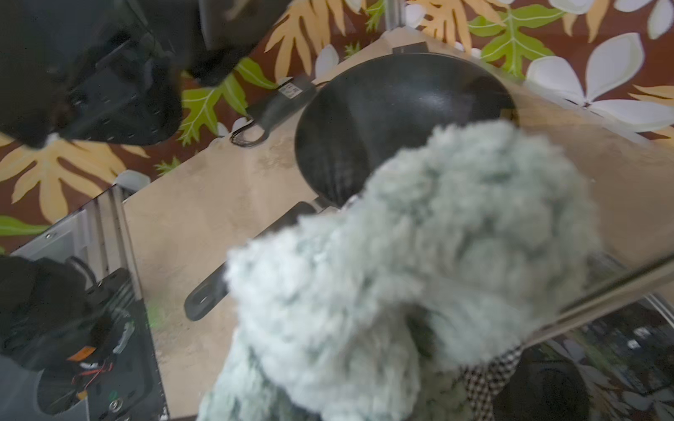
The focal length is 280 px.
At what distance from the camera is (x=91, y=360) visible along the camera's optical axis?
387mm

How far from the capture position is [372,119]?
486 mm

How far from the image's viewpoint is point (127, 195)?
1.974ft

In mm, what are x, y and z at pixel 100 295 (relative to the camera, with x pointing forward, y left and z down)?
(442, 345, 116)

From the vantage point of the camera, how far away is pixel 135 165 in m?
0.602

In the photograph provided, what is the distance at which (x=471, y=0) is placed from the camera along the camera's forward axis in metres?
0.529

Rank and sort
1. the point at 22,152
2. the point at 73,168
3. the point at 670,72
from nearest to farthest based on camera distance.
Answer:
the point at 670,72
the point at 22,152
the point at 73,168

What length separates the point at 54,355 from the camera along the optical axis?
13.60 inches

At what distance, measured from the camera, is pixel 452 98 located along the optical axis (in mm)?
440

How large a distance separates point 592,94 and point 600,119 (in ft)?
0.142

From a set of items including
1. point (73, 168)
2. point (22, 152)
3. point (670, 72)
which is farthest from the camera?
point (73, 168)

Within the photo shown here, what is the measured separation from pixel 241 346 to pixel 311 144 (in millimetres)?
381

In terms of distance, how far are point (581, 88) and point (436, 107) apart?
252mm

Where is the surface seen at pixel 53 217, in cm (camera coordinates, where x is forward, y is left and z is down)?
(57.6, 53.4, 1.1)

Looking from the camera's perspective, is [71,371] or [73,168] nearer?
[71,371]

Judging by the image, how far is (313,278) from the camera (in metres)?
0.054

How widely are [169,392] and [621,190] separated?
64.0cm

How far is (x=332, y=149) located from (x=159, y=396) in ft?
1.257

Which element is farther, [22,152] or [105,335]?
[22,152]

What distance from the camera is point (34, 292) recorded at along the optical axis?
0.999 feet

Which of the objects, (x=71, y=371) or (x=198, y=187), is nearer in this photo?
(x=71, y=371)

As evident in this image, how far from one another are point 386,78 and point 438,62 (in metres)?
0.088

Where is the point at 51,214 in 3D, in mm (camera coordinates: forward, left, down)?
(571, 533, 7)
